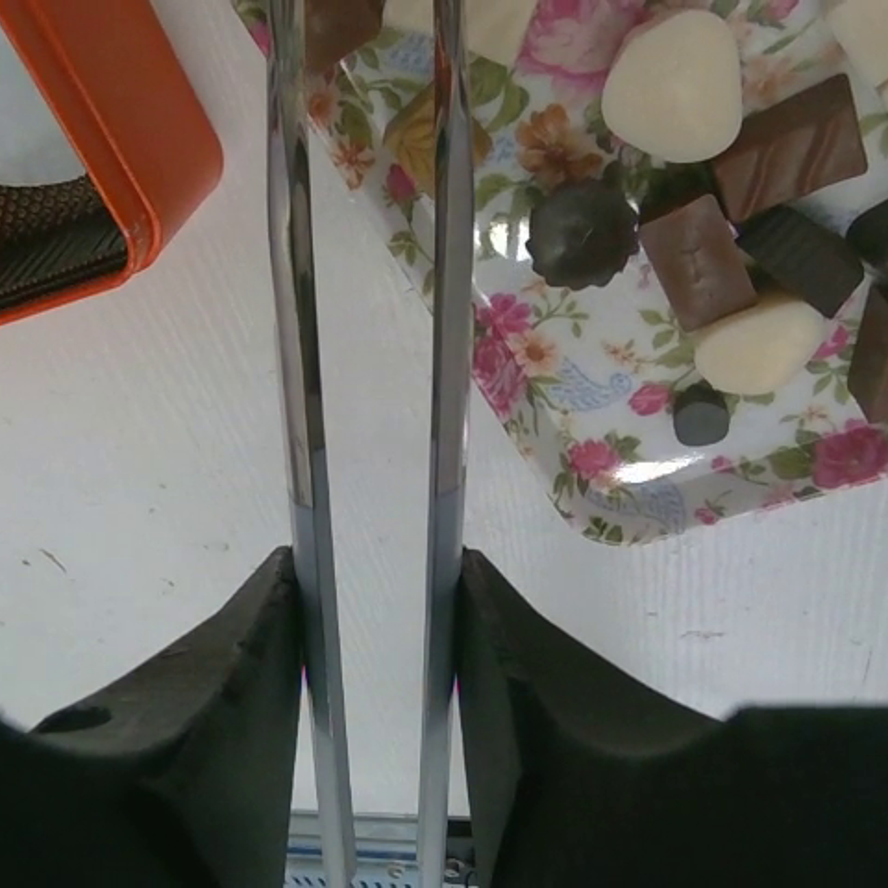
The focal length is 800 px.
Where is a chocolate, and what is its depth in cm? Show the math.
Location: (798, 152)
Opposite edges: (772, 107), (806, 193)
Size in pixels = √((806 - 772)² + (193 - 107)²) = 92 px
True size ≈ 2.3 cm
Depth = focal length × true size / size in pixels = 800 × 2.3 / 92 = 20.0 cm
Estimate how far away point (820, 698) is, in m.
0.351
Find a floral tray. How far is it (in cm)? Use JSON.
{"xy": [579, 350], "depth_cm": 25.4}
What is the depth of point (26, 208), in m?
0.247
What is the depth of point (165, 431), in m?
0.309
